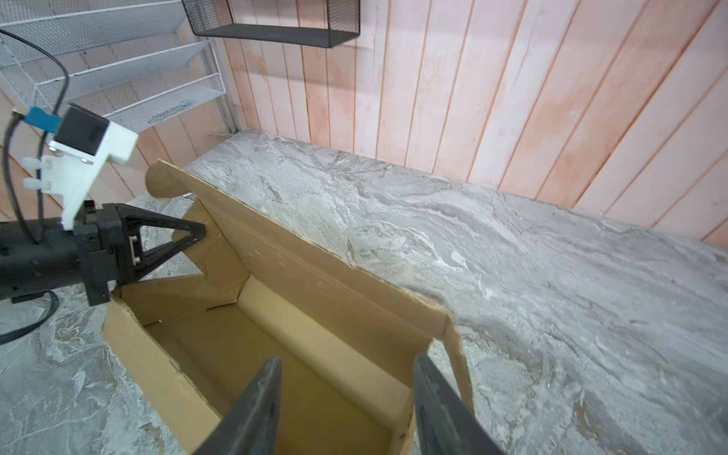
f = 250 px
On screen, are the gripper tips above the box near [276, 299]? no
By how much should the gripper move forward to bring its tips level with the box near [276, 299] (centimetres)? 22.4
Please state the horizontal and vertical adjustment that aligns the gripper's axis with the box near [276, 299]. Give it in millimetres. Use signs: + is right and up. -97, -172
